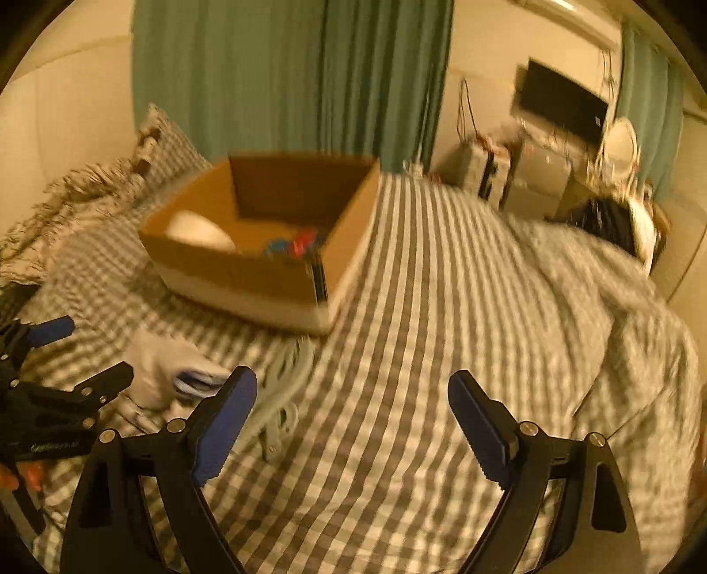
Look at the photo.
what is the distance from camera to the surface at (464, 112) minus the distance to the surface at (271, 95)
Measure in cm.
36.0 centimetres farther.
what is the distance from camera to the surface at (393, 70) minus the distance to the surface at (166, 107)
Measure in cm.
84.7 centimetres farther.
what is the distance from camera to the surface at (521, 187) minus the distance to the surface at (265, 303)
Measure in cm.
116.5 centimetres farther.
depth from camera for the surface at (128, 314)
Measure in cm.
That's 25.0 centimetres.
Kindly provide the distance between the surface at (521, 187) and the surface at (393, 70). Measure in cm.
Roughly 123.0 centimetres in a straight line.
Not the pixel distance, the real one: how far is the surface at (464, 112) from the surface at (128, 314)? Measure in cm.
Estimated: 213.3 centimetres.
